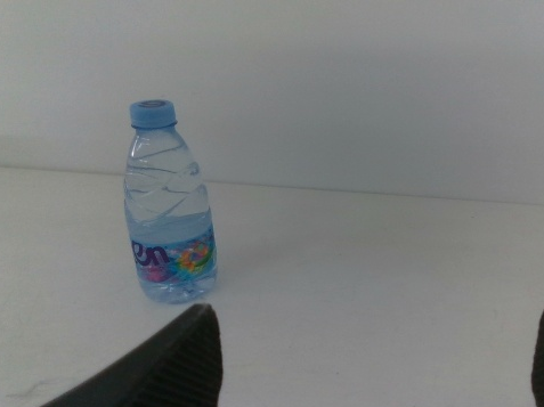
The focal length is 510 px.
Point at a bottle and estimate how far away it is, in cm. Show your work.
Pixel: (167, 204)
Edge pixels: (149, 101), (182, 301)
Apparent size = sqrt((182 - 149)**2 + (301 - 101)**2) = 203 px
Real size ~ 16.7 cm
Depth = focal length * real size / apparent size = 510 * 16.7 / 203 = 42.0 cm
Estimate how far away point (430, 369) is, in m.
0.376
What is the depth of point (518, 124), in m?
0.598
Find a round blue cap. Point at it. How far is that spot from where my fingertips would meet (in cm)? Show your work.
Where the fingertips would meet: at (375, 346), depth ~ 11.9 cm
Round blue cap: at (152, 112), depth ~ 38.2 cm
Ahead = object depth - fingertip depth = 38.2 - 11.9 = 26.3 cm
Right of the fingertips ~ -14.9 cm
Down from the fingertips ~ -10.3 cm
Distance = sqrt(ahead**2 + right**2 + down**2) = sqrt(26.3**2 + (-14.9)**2 + (-10.3)**2) = 31.9 cm
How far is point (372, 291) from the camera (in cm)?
46.5
